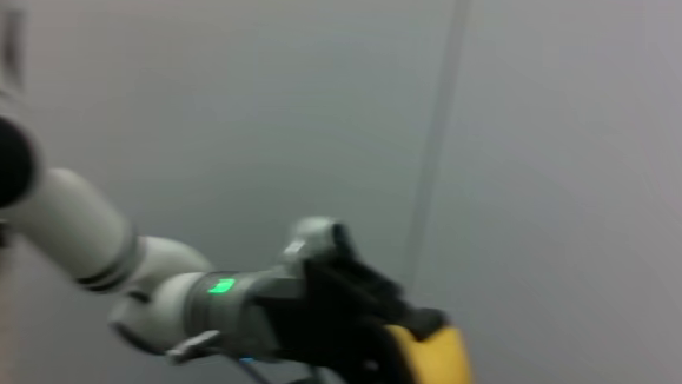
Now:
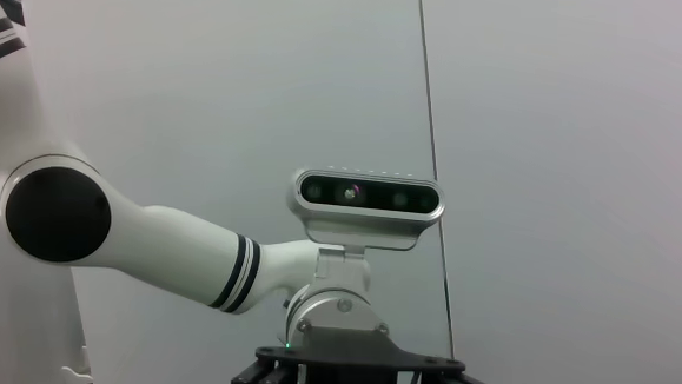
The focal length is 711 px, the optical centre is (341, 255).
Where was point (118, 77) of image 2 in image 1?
out of view
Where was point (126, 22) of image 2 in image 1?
out of view
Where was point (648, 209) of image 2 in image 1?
[610, 289]
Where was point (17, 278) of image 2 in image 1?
out of view
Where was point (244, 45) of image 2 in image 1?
[280, 7]
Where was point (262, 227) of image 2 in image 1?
[240, 201]
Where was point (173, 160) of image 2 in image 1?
[167, 103]
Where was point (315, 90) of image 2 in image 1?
[338, 78]
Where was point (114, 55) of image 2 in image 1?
out of view
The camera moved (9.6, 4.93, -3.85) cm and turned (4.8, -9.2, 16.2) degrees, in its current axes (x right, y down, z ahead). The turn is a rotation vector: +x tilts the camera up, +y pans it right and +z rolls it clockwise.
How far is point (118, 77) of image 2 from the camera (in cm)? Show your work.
Same point in image 1: out of view, so can't triangulate
Depth by eye ≈ 74.2 cm
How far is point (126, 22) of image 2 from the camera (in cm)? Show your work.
Same point in image 1: out of view, so can't triangulate
Depth by eye ≈ 73.2 cm
